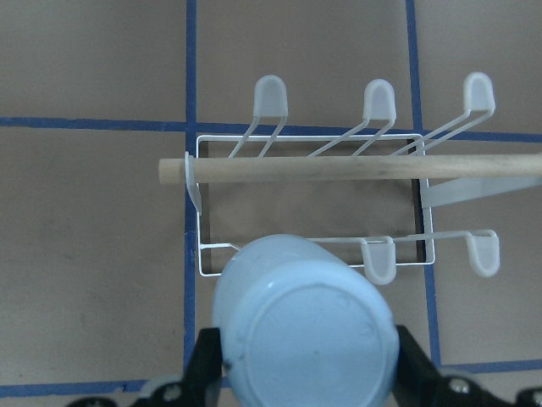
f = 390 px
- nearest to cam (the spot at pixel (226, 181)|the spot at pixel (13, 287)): The spot at pixel (226, 181).
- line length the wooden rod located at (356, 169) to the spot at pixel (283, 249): 83mm.
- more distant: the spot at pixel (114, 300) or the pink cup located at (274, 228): Not visible.
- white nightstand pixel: Not visible.
